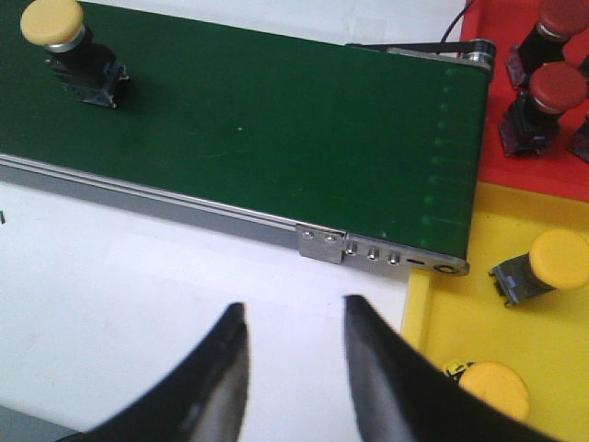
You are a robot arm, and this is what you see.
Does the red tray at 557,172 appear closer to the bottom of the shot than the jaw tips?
no

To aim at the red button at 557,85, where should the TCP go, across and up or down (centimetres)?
right: 17.9 cm, up: 4.1 cm

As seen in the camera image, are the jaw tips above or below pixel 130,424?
above

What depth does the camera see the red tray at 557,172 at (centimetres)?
37.5 cm

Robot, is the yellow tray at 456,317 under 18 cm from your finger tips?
no

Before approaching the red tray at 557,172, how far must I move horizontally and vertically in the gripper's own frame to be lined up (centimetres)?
right: 21.3 cm, down: 3.2 cm

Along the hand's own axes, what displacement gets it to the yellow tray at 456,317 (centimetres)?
right: 11.8 cm, down: 12.2 cm, forward: 19.2 cm

